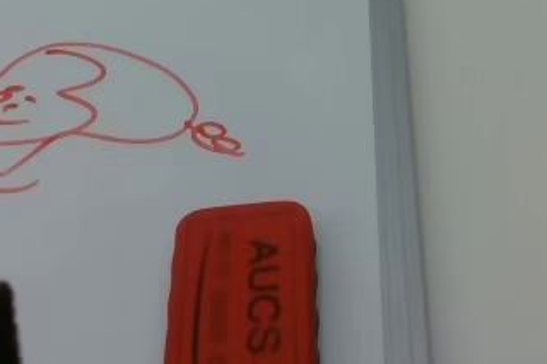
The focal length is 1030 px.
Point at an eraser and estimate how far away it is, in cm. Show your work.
Position in the image: (241, 354)
Edge pixels: (166, 334), (317, 334)
Size in the image = 317 - 166 = 151 px
Physical size ~ 5.7 cm
Distance from the camera = focal length * physical size / size in the image = 1030 * 5.7 / 151 = 38.9 cm
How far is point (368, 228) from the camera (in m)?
0.437
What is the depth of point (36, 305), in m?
0.432
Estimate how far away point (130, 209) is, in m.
0.459
